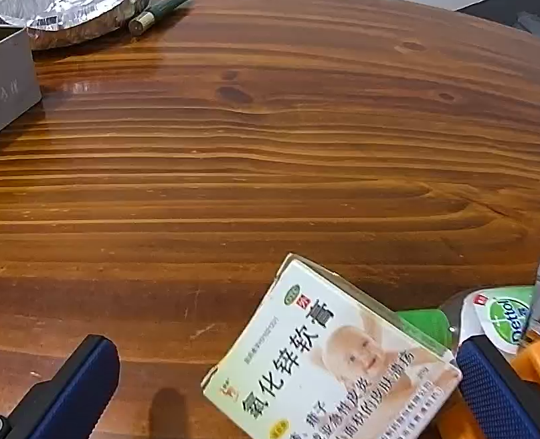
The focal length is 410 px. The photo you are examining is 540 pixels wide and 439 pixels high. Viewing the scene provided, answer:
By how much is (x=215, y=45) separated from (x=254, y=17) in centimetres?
9.2

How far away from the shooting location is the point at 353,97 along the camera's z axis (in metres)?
0.287

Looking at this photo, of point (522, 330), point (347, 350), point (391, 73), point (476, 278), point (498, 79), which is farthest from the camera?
point (498, 79)

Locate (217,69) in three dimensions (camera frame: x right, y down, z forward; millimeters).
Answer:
(-41, -116, 302)

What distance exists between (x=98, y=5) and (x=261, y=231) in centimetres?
27.2

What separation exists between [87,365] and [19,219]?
0.417 feet

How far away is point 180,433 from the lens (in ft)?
0.399

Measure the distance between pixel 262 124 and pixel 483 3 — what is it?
5.940 ft

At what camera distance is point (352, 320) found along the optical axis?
0.092 meters

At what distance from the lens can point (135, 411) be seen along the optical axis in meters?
0.125

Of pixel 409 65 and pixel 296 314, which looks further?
pixel 409 65

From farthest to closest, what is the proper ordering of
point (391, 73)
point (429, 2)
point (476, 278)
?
point (429, 2)
point (391, 73)
point (476, 278)

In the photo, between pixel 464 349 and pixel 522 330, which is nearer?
pixel 464 349

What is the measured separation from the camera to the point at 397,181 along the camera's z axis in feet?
0.730

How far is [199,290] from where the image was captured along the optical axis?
0.537ft

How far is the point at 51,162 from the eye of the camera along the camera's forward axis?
0.214 m

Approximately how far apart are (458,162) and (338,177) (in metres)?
0.087

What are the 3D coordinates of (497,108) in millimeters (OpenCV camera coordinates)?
(196, -97, 309)

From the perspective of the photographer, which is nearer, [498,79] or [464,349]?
[464,349]

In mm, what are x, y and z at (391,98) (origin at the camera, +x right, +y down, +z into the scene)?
(91, -91, 292)

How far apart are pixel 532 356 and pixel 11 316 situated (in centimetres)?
18.6

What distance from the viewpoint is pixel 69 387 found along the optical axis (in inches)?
3.21

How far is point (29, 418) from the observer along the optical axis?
0.225 feet
